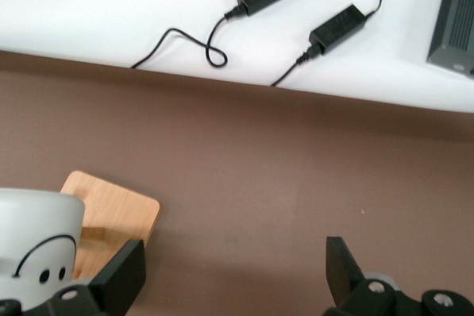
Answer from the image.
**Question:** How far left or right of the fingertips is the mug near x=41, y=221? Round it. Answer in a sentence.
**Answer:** The TCP must translate sideways to align with the mug near x=41, y=221, by 14 centimeters left.

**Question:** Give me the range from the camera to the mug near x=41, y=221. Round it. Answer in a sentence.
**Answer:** The mug near x=41, y=221 has a depth from the camera of 22 centimeters.

